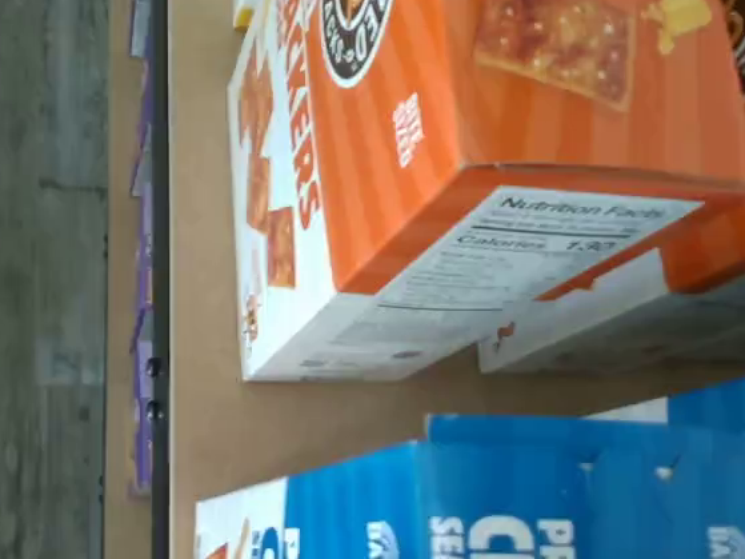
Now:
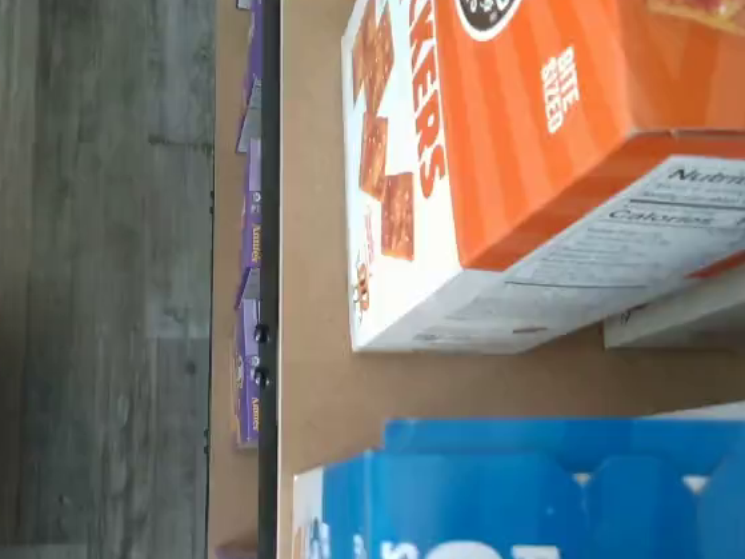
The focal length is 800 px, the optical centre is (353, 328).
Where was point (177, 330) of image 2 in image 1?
[70, 376]
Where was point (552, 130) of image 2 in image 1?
[403, 165]
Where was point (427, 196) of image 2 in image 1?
[305, 228]
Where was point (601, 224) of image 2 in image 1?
[452, 249]
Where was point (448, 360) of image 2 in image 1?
[336, 387]
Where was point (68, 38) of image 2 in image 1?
out of view
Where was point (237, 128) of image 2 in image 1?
[132, 173]
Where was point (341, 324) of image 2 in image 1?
[233, 357]
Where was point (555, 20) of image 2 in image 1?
[402, 71]
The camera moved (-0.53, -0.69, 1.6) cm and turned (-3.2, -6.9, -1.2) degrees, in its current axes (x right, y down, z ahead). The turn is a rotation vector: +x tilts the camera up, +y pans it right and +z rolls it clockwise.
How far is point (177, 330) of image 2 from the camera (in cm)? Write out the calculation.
Match in image 1: (70, 376)
Lens distortion: small
Without the rotation = (70, 376) rotated by (3.2, 6.9, 1.2) degrees = (174, 326)
Shift in y = 326 - 330 = -4 px, too small to triangulate
Depth by eye: about 103.4 cm
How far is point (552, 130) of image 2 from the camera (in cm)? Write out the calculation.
Match in image 1: (403, 165)
Lens distortion: small
Without the rotation = (403, 165) rotated by (3.2, 6.9, 1.2) degrees = (506, 117)
Shift in x = 506 - 552 = -46 px
Pixels from centre = 506 - 353 = 153 px
Depth = (focal length * move right - pixels from centre * move ahead) / shift = (800 * (-0.53) - 153 * 1.6) / (-46) = (-424 - 244.8) / (-46) = -668.8 / (-46) = 14.5 cm
